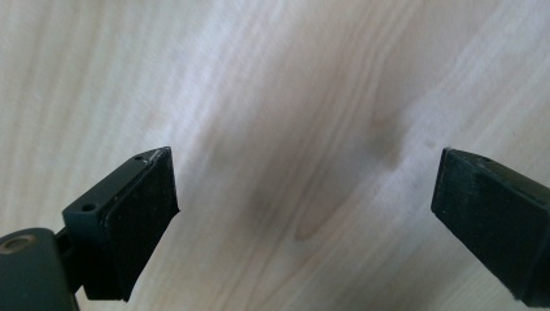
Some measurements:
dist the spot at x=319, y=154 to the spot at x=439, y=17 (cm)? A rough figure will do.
About 6 cm.
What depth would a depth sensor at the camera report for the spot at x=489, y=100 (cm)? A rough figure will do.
Roughly 10 cm.
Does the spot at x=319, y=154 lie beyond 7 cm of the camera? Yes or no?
yes
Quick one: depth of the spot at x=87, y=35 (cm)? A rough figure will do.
Roughly 11 cm.
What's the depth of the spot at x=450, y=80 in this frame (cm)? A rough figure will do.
10 cm or so.
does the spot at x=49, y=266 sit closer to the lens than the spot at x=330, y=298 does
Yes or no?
yes
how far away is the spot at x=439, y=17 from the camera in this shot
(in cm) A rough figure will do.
Looks like 10 cm.
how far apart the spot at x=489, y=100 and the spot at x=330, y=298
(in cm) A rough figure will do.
Close to 11 cm.
